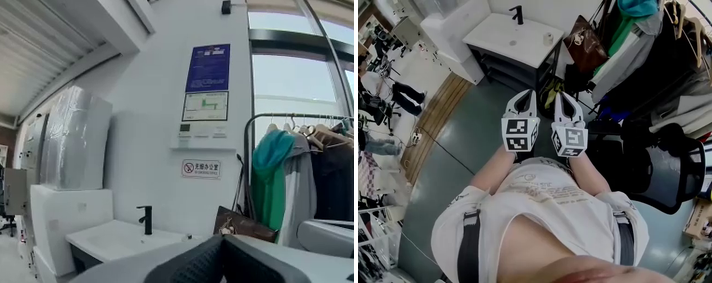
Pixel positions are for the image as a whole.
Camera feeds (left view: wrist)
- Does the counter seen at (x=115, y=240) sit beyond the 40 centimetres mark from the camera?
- yep
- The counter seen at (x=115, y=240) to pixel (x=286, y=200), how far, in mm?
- about 885 millimetres
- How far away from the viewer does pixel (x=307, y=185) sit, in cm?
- about 34.7 centimetres
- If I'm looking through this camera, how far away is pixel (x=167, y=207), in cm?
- about 86.6 centimetres
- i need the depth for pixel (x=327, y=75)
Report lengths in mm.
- about 903 millimetres
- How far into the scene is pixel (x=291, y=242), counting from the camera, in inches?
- about 12.1 inches
